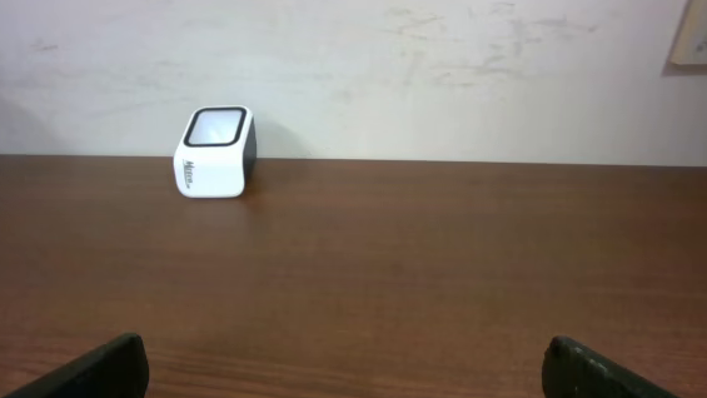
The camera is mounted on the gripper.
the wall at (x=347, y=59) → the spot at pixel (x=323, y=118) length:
92 millimetres
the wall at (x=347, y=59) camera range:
569 millimetres
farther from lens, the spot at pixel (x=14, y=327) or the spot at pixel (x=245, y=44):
the spot at pixel (x=245, y=44)
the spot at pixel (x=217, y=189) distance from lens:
525 millimetres
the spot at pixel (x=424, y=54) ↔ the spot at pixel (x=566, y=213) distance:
273 millimetres
